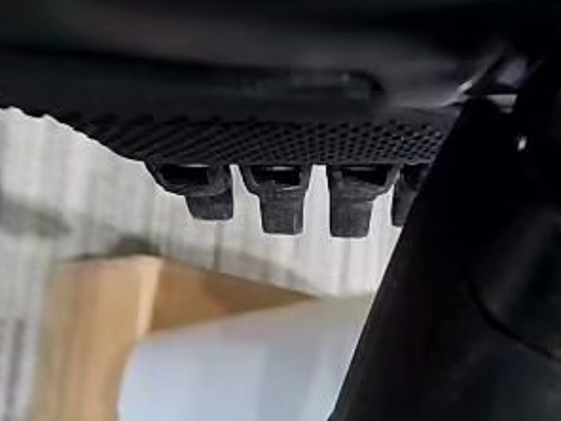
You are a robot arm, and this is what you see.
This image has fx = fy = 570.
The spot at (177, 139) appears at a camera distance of 8cm.
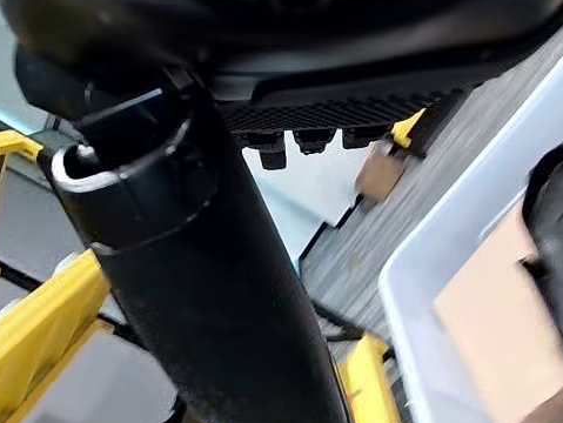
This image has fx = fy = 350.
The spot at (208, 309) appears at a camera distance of 7cm.
